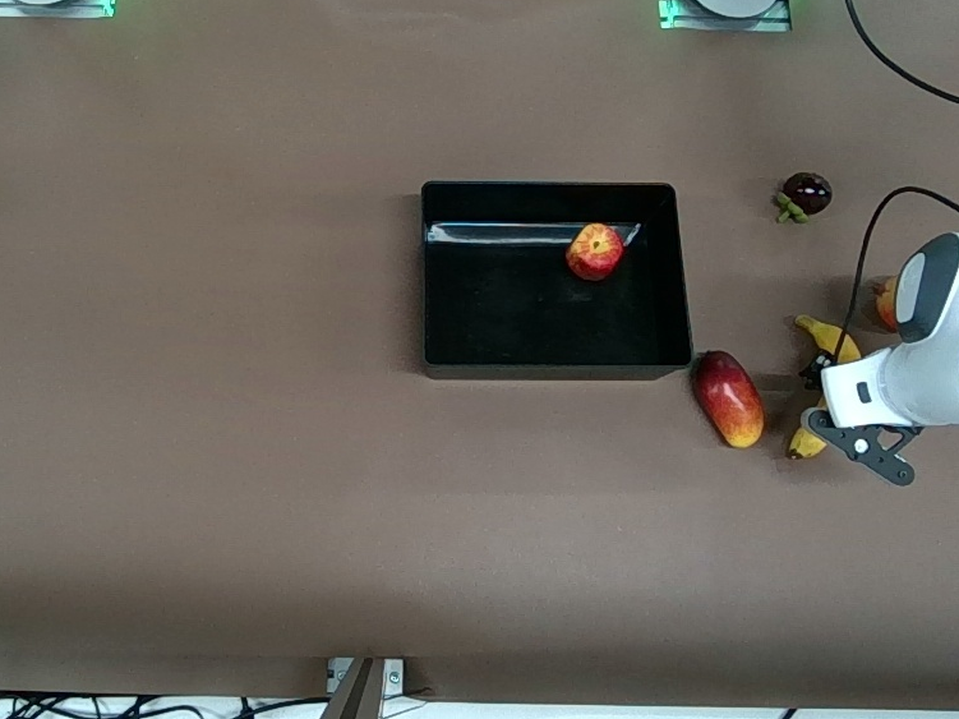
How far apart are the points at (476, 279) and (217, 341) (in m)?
0.355
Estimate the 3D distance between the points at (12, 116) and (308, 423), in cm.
62.5
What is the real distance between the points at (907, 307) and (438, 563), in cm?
57.3
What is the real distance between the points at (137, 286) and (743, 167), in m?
0.858
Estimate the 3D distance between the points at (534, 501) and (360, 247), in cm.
40.3
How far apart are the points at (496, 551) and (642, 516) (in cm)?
18.6
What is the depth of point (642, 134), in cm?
119.3
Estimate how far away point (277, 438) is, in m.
1.053
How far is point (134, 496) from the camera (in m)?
1.029
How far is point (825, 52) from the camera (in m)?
1.235
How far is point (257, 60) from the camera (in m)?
1.234
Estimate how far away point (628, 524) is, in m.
1.020
